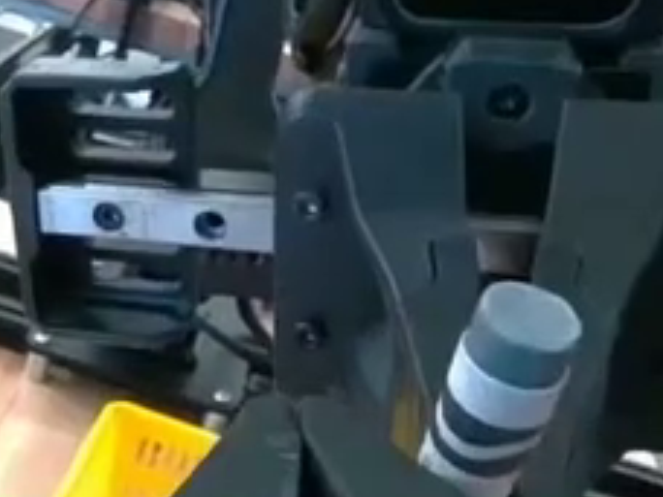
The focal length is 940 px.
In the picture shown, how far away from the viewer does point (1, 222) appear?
2.118 feet

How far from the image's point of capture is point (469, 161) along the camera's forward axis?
0.171m

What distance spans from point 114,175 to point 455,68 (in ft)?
0.225

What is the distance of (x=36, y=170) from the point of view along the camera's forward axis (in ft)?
0.593

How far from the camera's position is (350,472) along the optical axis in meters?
0.082

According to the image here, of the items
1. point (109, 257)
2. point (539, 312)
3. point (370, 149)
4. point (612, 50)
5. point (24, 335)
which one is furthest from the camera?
point (24, 335)

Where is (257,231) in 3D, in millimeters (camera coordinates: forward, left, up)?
(178, 15, 3)

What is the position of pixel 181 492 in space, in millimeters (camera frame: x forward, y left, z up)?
(76, 12, -20)

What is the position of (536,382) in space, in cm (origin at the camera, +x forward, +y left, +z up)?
(10.3, -2.1, -1.4)

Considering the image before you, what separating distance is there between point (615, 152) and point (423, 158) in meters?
0.029

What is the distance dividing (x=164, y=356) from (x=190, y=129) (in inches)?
15.16

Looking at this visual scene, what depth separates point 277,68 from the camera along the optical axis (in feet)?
1.608

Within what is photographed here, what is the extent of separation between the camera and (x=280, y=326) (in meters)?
0.167

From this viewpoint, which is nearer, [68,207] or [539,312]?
[539,312]

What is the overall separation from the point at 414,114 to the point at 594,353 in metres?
0.047

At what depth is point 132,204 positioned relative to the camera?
180 mm

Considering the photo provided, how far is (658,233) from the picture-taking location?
14.7cm

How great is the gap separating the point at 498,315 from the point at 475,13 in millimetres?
88

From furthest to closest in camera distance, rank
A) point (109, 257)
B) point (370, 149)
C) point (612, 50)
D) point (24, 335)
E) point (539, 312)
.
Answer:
point (24, 335)
point (109, 257)
point (612, 50)
point (370, 149)
point (539, 312)

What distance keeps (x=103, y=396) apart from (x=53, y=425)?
42 millimetres

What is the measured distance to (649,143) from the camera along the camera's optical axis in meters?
0.151

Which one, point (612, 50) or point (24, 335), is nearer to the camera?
point (612, 50)
